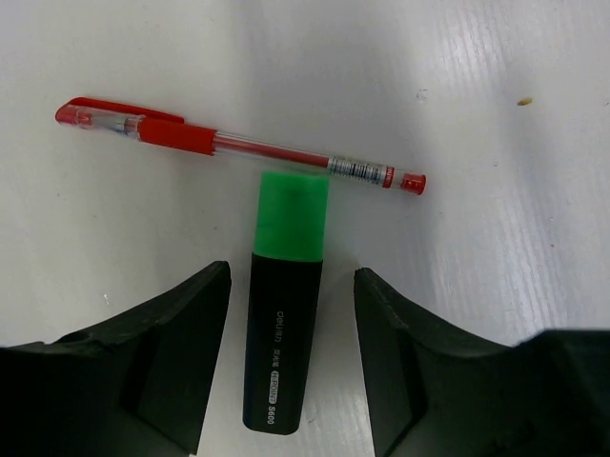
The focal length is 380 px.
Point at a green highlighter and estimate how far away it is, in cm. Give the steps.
Pixel: (284, 314)
Endpoints: (271, 433), (295, 173)
Span in the image = √((295 − 271)² + (433 − 173)²) = 261 px
Actual span ≈ 10.4 cm
Distance = focal length × actual span ÷ span in the image = 380 × 10.4 ÷ 261 = 15.1 cm
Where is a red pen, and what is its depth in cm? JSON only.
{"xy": [238, 143], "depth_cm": 14.9}
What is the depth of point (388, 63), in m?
0.14
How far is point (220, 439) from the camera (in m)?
0.16
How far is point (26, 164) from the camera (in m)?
0.16
